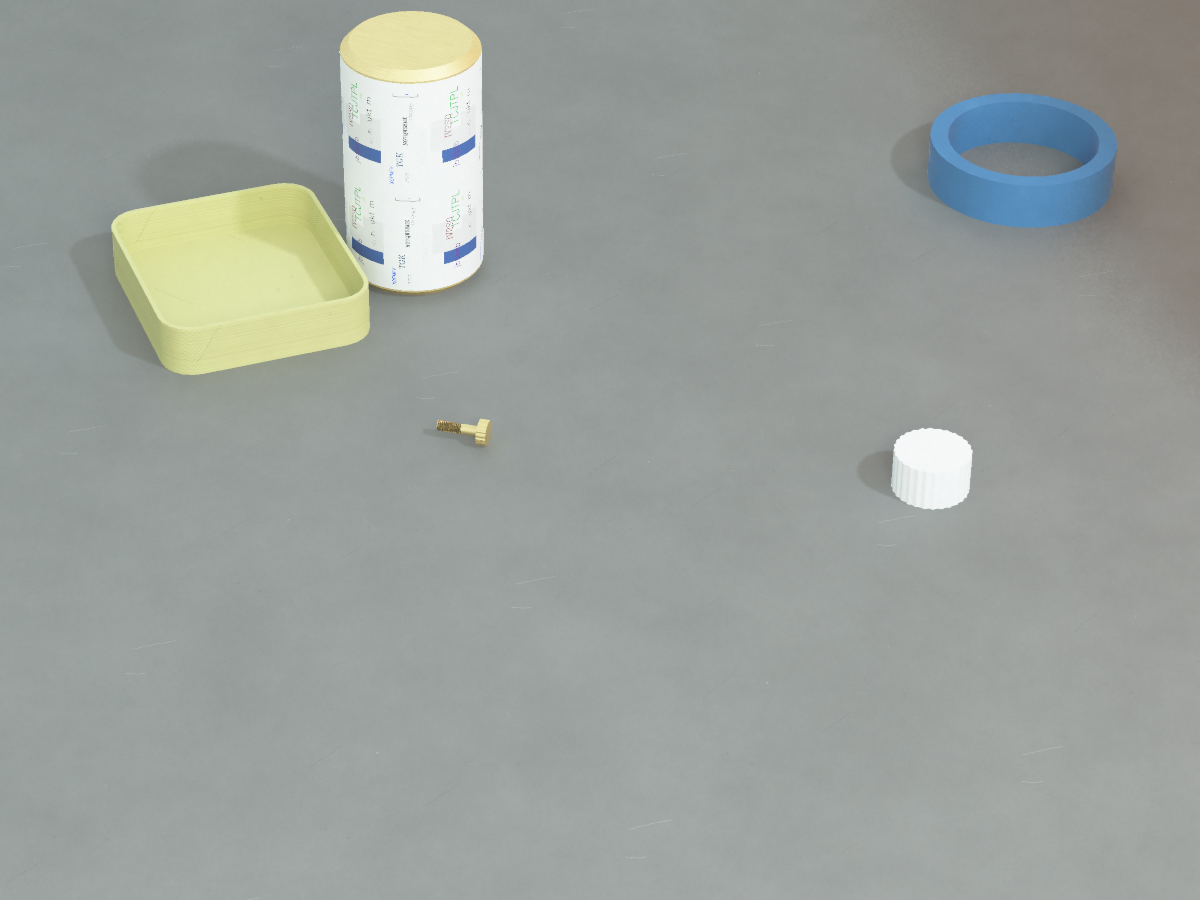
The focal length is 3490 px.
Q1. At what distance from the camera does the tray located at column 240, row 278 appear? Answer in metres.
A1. 1.7 m

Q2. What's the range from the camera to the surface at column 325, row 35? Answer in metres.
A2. 1.9 m

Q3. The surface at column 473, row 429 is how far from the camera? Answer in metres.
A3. 1.6 m

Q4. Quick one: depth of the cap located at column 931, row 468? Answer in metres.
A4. 1.5 m

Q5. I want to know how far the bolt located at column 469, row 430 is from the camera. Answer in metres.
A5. 1.6 m

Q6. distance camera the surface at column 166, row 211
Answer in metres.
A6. 1.7 m

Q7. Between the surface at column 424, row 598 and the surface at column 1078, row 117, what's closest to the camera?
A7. the surface at column 424, row 598

